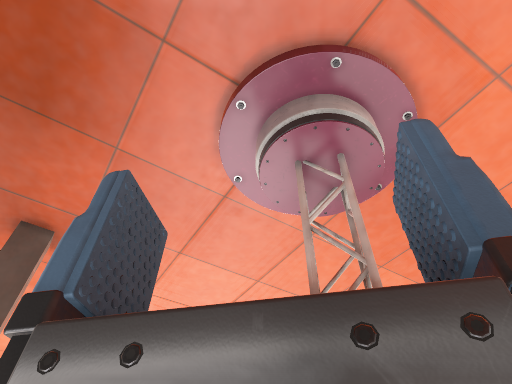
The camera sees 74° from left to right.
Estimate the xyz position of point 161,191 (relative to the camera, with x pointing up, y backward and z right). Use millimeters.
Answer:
(2, -1168, -323)

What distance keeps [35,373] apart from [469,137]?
117.2cm

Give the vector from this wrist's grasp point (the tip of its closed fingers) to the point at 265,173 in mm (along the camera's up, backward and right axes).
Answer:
(46, -769, 21)

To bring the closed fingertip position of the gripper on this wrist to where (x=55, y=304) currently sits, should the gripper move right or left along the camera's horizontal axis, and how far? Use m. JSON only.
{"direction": "left", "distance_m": 0.054}

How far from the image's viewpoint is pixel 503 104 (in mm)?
933

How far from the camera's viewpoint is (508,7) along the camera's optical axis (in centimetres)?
76.9

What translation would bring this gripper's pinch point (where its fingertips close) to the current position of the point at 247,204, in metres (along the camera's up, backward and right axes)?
(-0.047, -1.076, -0.034)

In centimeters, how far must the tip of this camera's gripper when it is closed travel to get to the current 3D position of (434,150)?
5.9

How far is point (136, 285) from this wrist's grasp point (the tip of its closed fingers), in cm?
5.9

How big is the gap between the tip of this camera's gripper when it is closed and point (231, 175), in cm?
92.9

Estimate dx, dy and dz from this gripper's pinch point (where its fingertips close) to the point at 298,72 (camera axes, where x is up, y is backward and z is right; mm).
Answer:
(288, -698, 99)

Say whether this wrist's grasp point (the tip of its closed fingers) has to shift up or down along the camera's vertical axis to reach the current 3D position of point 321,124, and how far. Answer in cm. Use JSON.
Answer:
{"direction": "up", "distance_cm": 15.5}

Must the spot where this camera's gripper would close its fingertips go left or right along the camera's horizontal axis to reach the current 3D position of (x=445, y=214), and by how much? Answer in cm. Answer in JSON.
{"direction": "right", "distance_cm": 4.2}

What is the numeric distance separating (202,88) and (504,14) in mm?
732

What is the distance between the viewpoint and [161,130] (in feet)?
3.282

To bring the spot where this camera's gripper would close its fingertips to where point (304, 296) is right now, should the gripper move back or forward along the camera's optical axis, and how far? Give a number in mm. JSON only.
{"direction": "back", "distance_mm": 65}

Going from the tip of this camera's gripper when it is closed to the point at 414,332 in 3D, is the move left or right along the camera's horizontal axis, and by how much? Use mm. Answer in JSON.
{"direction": "right", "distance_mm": 23}

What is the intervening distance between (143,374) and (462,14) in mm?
974

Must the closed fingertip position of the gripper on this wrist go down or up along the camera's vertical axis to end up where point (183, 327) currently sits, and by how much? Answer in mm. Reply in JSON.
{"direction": "down", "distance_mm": 29}

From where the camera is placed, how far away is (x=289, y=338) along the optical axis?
0.061 m
